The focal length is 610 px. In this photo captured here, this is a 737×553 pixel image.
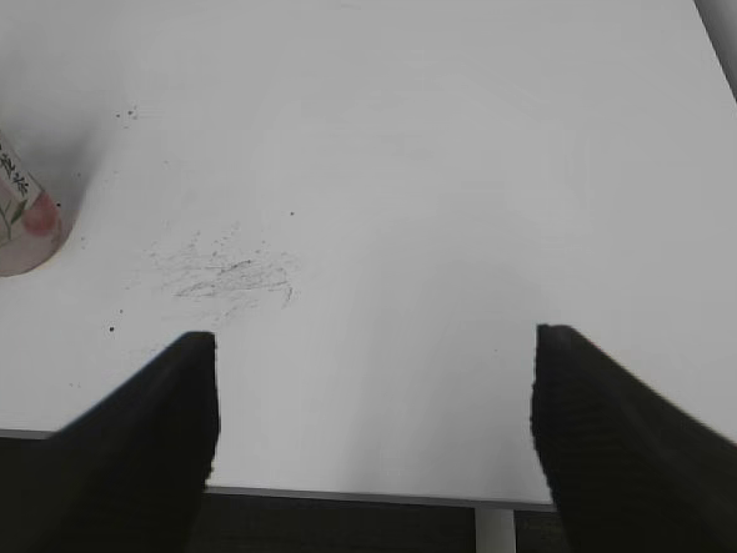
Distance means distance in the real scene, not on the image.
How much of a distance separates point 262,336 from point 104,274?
0.383 feet

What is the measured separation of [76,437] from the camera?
8.3cm

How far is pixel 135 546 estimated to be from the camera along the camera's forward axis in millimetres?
86

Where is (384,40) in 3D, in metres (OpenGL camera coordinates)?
(0.014, 0.206, -0.527)

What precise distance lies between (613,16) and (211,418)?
552 mm

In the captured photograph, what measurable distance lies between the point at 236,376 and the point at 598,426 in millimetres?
294

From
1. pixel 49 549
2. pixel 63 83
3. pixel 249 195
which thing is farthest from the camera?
pixel 63 83

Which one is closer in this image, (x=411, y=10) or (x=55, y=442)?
(x=55, y=442)

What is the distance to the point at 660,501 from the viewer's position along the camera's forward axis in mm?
73

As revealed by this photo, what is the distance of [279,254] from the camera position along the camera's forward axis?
1.337 feet

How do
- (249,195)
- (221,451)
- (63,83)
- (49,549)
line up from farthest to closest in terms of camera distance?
(63,83), (249,195), (221,451), (49,549)

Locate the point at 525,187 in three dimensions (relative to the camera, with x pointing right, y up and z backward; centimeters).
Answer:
(11.2, 6.3, -43.2)

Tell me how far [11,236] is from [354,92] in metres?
0.264

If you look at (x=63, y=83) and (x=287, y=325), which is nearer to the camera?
(x=287, y=325)

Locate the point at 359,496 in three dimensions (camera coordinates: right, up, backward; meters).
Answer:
(-0.005, -0.114, -0.326)

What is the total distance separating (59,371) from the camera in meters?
0.366

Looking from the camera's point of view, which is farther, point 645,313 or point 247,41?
point 247,41

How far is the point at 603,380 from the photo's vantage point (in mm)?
95

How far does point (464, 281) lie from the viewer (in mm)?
391

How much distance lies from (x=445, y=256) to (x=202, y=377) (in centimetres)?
30.3

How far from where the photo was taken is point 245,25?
0.543 metres

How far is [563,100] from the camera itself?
0.480 meters

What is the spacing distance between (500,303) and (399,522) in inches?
34.65
